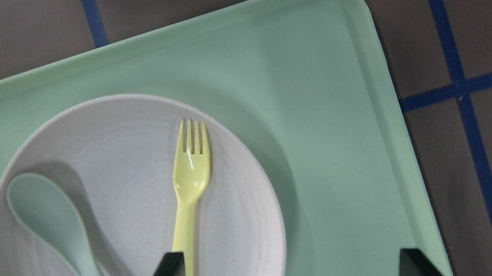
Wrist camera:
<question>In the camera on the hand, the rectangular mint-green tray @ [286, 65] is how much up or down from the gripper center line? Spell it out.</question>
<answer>Up nine centimetres</answer>
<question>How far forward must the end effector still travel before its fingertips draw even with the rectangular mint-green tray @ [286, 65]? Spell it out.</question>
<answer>Twelve centimetres</answer>
